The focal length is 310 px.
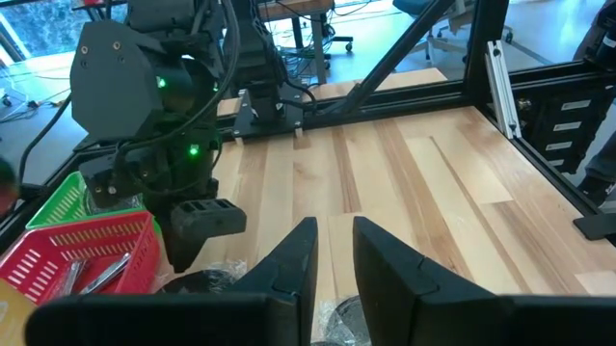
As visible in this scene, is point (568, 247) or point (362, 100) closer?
point (568, 247)

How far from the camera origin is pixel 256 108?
0.540 metres

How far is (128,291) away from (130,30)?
23.5 cm

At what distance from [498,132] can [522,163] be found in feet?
0.247

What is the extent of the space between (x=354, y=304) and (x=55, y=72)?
4996 millimetres

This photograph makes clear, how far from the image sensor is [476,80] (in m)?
0.502

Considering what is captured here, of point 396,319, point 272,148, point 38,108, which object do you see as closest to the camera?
point 396,319

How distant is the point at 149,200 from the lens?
0.865 ft

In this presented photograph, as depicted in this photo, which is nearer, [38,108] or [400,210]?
[400,210]

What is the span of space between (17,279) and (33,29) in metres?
5.038

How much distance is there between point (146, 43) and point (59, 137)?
127.12 inches

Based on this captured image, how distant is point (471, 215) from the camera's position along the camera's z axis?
1.148ft

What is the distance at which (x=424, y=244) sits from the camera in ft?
1.082

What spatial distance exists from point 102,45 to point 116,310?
0.227 meters

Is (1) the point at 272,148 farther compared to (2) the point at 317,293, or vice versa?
(1) the point at 272,148

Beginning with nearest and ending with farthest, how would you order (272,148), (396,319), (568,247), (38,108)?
(396,319)
(568,247)
(272,148)
(38,108)

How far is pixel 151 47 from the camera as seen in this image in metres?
0.220

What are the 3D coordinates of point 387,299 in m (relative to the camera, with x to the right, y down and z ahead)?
(0.018, 0.029, 0.072)

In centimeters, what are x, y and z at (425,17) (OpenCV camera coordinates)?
(16.9, -22.3, 44.6)

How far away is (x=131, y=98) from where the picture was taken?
0.680 ft

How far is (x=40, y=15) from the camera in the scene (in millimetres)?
3776

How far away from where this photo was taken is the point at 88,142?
1.981 ft

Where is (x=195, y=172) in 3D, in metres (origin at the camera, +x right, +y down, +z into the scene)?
(-0.099, -0.001, 0.275)
